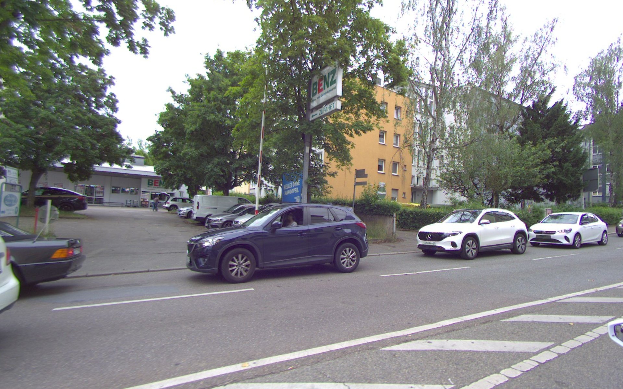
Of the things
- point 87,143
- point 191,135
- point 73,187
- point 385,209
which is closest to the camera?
point 385,209

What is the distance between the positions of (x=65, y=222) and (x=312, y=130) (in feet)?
42.4

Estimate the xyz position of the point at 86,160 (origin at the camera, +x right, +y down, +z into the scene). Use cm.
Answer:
(-1387, -214, 1950)

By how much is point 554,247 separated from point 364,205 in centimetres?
770

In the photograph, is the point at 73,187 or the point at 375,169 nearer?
the point at 375,169

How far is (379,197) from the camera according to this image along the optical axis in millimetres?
15603

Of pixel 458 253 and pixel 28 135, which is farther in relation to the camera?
pixel 28 135

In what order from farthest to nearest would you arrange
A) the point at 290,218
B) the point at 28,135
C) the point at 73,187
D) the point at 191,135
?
the point at 73,187 > the point at 191,135 > the point at 28,135 > the point at 290,218

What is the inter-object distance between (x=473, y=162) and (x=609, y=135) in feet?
75.7

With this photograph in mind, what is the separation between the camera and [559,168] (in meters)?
22.8

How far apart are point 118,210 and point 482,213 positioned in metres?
26.8

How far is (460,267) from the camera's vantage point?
27.9 ft

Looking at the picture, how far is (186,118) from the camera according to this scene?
2057cm

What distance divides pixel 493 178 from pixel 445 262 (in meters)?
12.9

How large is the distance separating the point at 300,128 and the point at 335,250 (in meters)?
6.09

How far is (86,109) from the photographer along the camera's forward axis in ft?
72.3

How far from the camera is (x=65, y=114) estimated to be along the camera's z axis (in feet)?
56.8

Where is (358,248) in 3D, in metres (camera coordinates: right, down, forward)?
(1.12, 1.25, 8.02)

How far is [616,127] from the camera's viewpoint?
31.2 meters

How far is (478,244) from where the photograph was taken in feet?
34.4

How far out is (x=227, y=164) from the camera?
22527 mm

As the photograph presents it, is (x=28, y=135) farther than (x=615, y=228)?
No

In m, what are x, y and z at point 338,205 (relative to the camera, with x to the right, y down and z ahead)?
(1.37, 0.44, 17.83)
